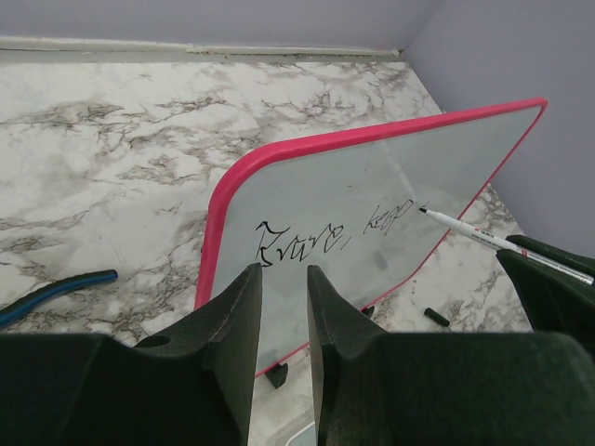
Estimate the distance that separates the surface at 219,77 and the surface at 386,76. Tell me briefly. Roughly 39.6 centimetres.
Estimate the distance that separates the surface at 198,117 and the surface at 358,162. Tell me briefly. Roughly 36.9 centimetres.
Estimate the distance that separates the surface at 299,267 and the surface at 118,32. Tell me briefly. Roughly 44.1 centimetres.
What's the z-distance of the surface at 219,77 from the camera? Tell me briefly. Estimated at 54.4 centimetres.
How far does the camera sit from the surface at 358,162? Tell me briefly. Somewhere near 18.3 centimetres.
